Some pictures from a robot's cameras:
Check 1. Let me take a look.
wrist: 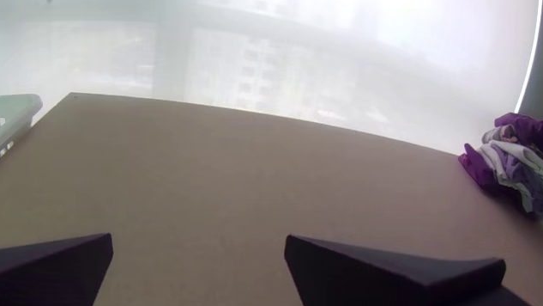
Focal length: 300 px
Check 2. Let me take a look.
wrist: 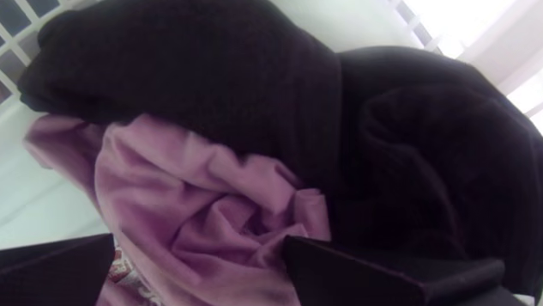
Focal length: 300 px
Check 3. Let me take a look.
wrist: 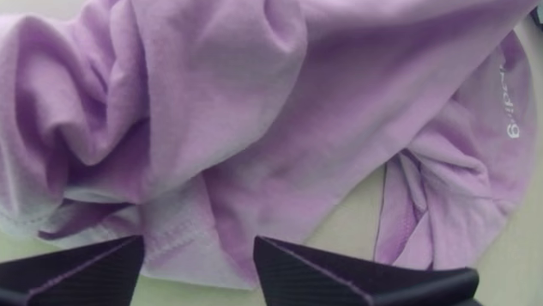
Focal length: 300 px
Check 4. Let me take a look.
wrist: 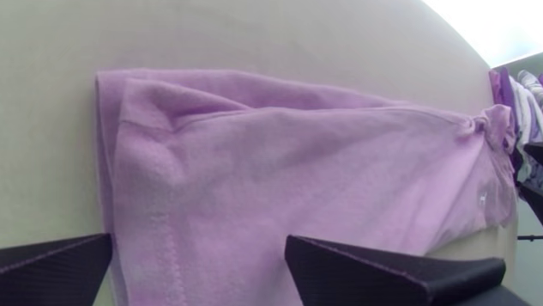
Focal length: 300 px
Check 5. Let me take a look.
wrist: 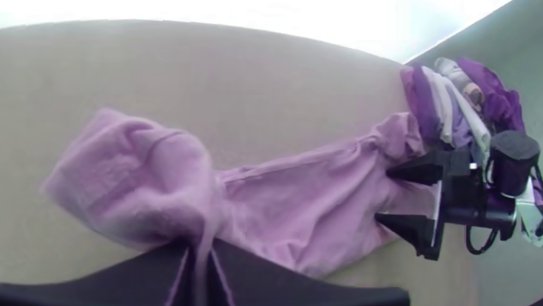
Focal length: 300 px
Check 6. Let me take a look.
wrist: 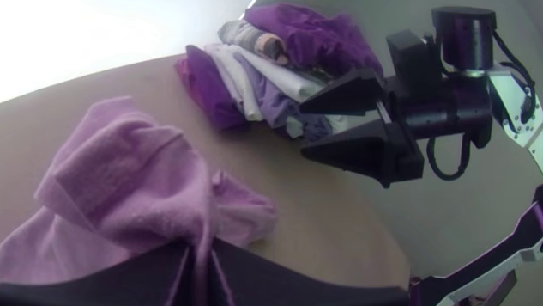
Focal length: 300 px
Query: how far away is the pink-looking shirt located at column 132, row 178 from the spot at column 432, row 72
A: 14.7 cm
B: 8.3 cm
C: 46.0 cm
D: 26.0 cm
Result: D
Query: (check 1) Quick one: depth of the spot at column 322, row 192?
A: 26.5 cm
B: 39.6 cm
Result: B
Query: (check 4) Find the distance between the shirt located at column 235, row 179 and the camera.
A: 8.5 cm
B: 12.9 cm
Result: B
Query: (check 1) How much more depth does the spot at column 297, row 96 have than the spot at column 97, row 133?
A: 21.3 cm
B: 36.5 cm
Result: B
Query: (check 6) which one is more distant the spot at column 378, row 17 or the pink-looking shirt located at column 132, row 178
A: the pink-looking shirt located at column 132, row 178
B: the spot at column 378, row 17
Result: B
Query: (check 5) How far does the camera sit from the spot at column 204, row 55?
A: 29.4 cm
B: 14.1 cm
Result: A
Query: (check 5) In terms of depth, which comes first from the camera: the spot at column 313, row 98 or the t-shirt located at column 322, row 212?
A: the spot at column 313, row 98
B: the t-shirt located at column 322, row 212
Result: B
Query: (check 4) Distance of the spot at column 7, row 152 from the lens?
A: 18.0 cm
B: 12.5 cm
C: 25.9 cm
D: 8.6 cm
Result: D
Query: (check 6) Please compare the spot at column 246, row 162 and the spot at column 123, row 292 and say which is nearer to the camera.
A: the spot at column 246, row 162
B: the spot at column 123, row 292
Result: B
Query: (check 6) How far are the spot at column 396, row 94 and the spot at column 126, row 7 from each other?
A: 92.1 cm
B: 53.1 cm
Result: B
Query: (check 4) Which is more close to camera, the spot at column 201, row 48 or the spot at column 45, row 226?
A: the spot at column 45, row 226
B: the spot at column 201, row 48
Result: A
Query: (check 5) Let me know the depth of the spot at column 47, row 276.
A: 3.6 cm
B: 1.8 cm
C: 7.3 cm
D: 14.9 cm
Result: D
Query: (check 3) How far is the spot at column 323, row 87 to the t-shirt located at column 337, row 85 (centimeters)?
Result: 0.7 cm.
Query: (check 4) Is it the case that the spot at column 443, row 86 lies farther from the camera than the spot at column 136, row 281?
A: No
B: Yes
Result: B
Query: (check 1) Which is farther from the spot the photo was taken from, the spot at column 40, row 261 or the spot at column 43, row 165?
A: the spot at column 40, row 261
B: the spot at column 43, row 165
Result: B
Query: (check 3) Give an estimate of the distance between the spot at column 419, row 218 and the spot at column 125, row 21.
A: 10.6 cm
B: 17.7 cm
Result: B
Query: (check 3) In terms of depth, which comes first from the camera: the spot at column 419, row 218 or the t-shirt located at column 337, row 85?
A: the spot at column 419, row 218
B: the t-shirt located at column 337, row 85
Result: B
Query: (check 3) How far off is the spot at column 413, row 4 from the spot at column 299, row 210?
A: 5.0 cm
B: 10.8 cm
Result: B
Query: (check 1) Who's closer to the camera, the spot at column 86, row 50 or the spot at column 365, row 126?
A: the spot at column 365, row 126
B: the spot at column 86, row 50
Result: B
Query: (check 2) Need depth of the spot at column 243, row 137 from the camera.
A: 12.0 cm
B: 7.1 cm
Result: A
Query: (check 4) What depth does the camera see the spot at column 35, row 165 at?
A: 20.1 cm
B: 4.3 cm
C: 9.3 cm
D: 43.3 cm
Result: C
